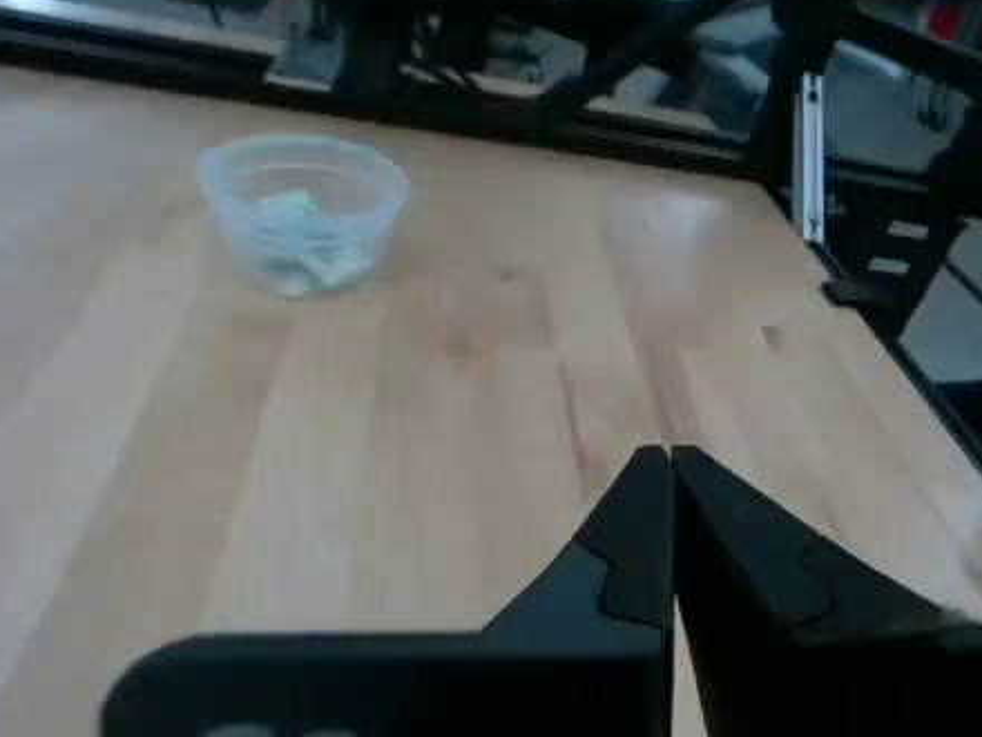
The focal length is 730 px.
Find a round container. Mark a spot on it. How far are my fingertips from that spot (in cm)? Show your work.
Where the fingertips would meet: at (662, 469), depth: about 11.0 cm
Round container: at (309, 249), depth: about 37.8 cm
Ahead = object depth - fingertip depth = 37.8 - 11.0 = 26.8 cm
Right of the fingertips: about -16.0 cm
Down from the fingertips: about -6.8 cm
Total distance = sqrt(ahead^2 + right^2 + down^2) = sqrt(26.8^2 + (-16.0)^2 + (-6.8)^2) = 31.9 cm
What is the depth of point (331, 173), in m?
0.431
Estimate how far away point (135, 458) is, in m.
0.285
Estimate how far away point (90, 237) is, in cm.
39.2
